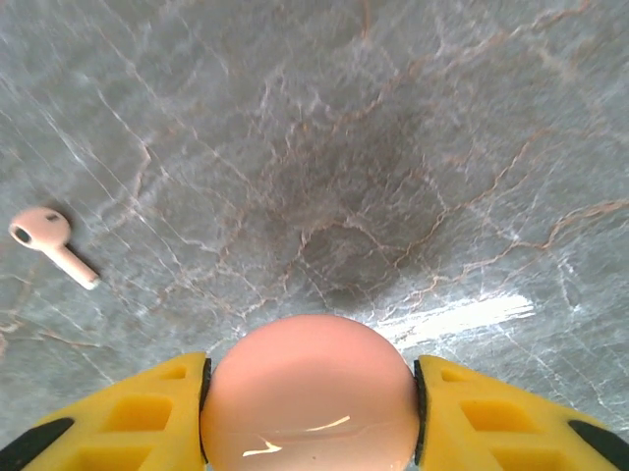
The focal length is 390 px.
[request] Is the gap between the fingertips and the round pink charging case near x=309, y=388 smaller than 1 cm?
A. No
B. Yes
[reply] A
